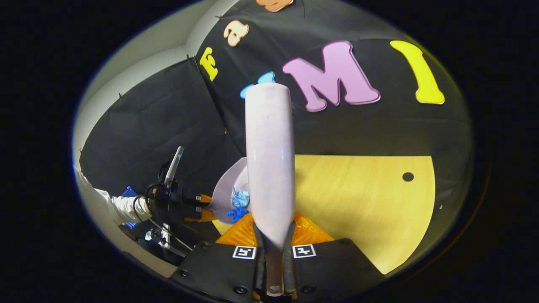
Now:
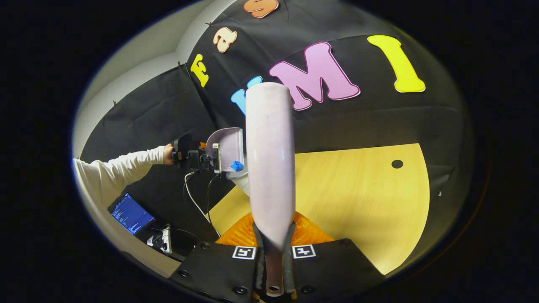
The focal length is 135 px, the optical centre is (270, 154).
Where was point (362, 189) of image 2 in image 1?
[370, 201]
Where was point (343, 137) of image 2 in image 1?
[357, 143]
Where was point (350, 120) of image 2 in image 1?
[366, 127]
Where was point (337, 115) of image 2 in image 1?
[354, 120]
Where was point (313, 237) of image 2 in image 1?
on the gripper
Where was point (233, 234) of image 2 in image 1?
on the gripper
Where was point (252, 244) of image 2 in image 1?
on the gripper
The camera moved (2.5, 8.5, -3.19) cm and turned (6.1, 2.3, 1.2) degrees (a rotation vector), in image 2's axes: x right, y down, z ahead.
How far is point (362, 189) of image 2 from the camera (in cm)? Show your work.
Match in image 1: (370, 201)
Lens distortion: too large to triangulate
Depth ≈ 39.4 cm
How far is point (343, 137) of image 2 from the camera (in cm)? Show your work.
Match in image 1: (357, 143)
Lens distortion: too large to triangulate
Depth ≈ 60.2 cm
